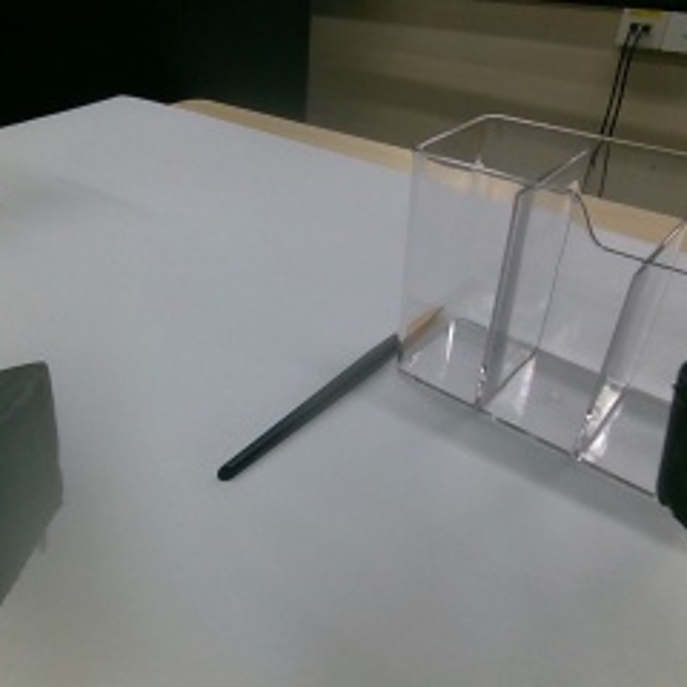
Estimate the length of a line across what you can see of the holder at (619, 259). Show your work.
Real size ≈ 11.6 cm
Edge pixels: (586, 461), (648, 147)
Apparent size = √((648 - 586)² + (461 - 147)²) = 320 px
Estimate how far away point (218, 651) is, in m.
0.177
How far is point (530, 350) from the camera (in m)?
0.225
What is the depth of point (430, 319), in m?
0.253
